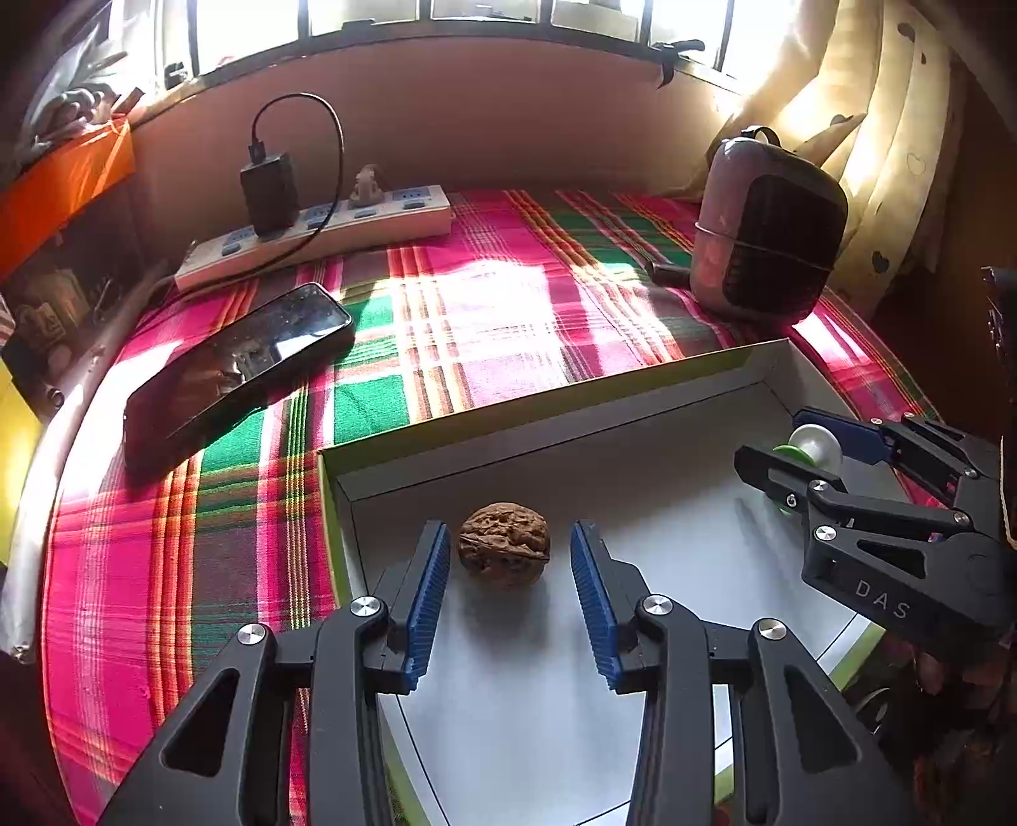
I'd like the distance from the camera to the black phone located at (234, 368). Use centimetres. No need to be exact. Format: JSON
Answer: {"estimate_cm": 17}
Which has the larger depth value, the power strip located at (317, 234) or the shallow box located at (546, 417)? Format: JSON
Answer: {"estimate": "power strip"}
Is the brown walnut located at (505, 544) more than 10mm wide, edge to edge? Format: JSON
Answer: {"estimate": true}
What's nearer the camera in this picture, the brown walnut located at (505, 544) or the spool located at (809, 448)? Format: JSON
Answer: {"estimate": "brown walnut"}
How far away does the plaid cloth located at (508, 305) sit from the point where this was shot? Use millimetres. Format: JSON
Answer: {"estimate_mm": 230}
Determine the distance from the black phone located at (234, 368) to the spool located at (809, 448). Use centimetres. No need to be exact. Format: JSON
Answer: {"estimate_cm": 29}
